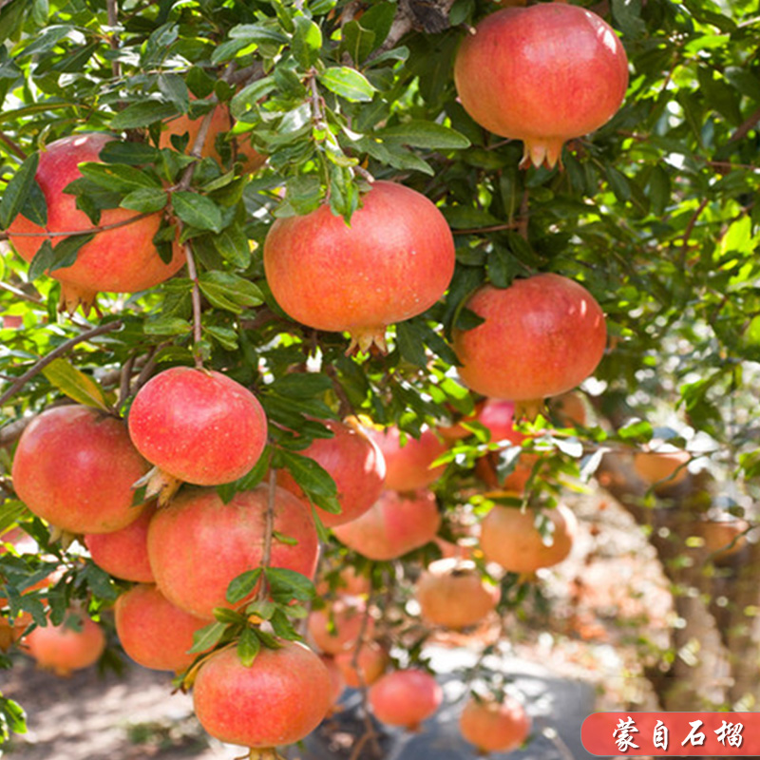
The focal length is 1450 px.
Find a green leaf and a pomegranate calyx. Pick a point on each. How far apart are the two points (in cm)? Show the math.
Green leaf: pixel (425, 136), depth: about 75.3 cm
Pomegranate calyx: pixel (159, 485), depth: about 73.1 cm
Gap across the image: about 22.5 cm
Depth gap = 75.3 - 73.1 = 2.2 cm
Straight-line distance = sqrt(gap across the image^2 + depth gap^2) = sqrt(22.5^2 + 2.2^2) = 22.6 cm
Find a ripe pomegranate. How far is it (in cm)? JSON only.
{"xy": [361, 263], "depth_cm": 71.8}
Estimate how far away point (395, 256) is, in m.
0.721
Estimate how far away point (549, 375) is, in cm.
90.6
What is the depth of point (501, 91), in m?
0.814
